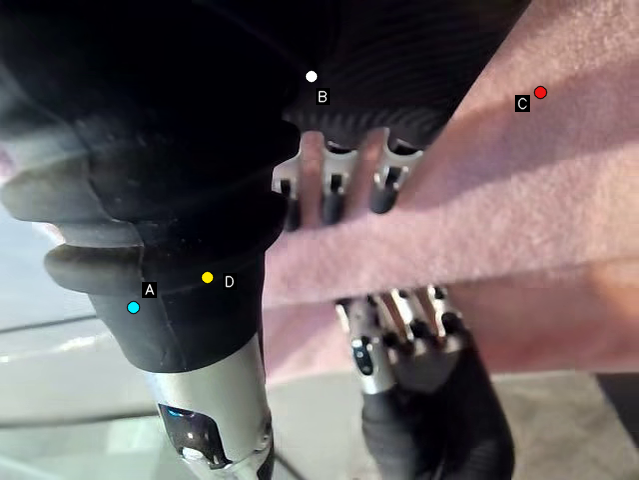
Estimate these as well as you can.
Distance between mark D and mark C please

165 mm

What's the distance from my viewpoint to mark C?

136 mm

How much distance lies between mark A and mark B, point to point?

62 mm

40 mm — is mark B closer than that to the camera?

No

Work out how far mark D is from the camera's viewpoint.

61 mm

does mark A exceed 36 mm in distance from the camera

Yes

